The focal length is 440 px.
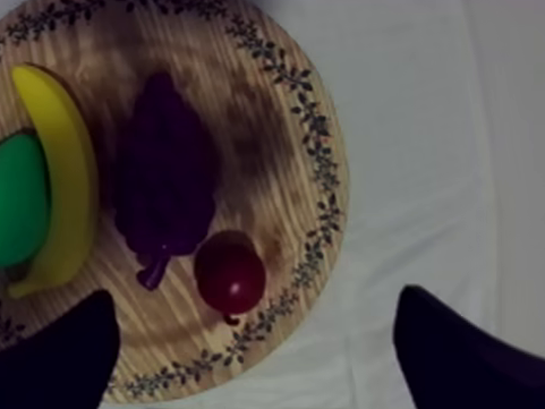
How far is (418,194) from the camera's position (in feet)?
1.195

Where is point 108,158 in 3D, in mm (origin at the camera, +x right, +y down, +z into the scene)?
(-107, -30, 273)

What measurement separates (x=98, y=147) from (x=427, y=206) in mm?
271

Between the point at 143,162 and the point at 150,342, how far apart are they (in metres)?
0.130

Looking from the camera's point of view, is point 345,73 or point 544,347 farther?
point 544,347

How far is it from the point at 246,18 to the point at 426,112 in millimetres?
172

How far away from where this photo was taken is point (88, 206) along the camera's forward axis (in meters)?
0.247

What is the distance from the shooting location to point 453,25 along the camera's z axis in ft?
1.158

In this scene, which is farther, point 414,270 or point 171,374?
point 414,270

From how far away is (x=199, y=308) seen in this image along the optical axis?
0.997ft

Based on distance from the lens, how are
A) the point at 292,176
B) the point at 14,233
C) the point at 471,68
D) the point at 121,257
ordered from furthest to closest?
the point at 471,68 > the point at 292,176 > the point at 121,257 > the point at 14,233

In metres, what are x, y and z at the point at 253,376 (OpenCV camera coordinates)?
(-0.015, 0.138, 0.334)

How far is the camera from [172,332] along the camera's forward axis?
29.8cm

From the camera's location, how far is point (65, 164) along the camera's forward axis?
0.241 m

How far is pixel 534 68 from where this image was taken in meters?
0.346

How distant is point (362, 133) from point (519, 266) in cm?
24.7

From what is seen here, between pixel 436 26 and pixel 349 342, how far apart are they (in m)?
0.287

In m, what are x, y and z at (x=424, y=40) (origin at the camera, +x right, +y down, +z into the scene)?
(0.130, -0.141, 0.344)

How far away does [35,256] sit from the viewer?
247 mm

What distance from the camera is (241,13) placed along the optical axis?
0.930 ft

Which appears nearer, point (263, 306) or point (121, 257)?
point (121, 257)

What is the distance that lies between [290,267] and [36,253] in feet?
0.594

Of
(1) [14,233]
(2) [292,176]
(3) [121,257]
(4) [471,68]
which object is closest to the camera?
(1) [14,233]
